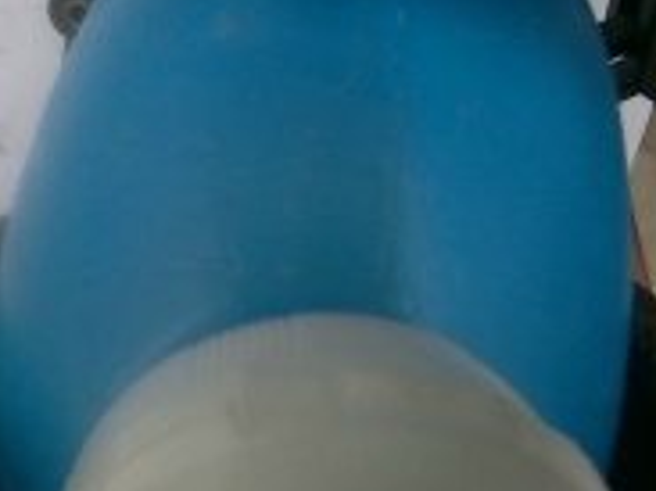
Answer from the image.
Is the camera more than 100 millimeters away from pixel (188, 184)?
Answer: no
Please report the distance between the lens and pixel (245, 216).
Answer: 70 millimeters
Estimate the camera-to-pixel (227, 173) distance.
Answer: 70 millimeters
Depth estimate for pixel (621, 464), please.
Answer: 88 millimeters
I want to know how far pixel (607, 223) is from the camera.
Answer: 82 millimeters
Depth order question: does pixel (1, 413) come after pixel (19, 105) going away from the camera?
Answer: no
